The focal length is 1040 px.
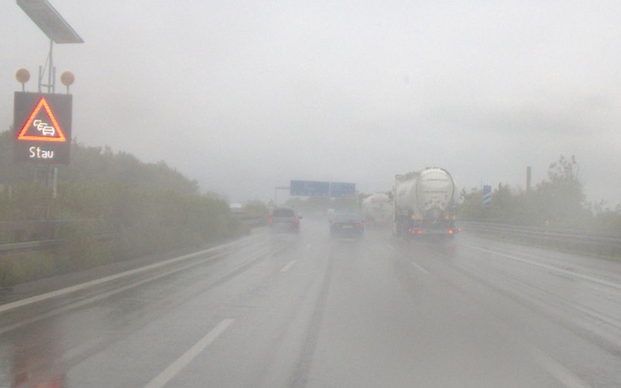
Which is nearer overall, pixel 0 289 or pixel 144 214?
pixel 0 289

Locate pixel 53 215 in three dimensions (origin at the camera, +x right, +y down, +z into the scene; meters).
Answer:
(-5.74, 0.47, 23.79)

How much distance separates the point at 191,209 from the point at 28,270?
22.6m

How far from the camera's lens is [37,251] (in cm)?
2222

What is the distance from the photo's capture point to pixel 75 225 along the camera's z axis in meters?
26.3

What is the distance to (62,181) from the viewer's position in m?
27.1

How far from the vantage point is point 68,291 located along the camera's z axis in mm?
19516

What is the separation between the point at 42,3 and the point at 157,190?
44.9 feet

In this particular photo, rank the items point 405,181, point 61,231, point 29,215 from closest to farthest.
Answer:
point 29,215 → point 61,231 → point 405,181

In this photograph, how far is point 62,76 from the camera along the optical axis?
2711cm

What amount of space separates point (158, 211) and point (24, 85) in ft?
29.4

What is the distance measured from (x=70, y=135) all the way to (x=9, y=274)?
7.69 metres

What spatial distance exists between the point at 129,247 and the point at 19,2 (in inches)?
284

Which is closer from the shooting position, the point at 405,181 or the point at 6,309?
the point at 6,309

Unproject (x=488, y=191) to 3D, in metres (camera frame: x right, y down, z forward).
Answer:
(13.62, -0.18, 79.00)

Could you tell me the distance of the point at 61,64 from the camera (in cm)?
2718

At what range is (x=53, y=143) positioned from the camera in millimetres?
27079

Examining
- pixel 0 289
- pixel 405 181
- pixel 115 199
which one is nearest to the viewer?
pixel 0 289

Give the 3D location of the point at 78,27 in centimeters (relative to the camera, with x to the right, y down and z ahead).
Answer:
(-585, -403, 2693)

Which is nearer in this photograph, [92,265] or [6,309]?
[6,309]

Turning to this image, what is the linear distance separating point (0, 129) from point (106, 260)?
13.5ft

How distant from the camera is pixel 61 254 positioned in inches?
941

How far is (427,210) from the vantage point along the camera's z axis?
172 feet
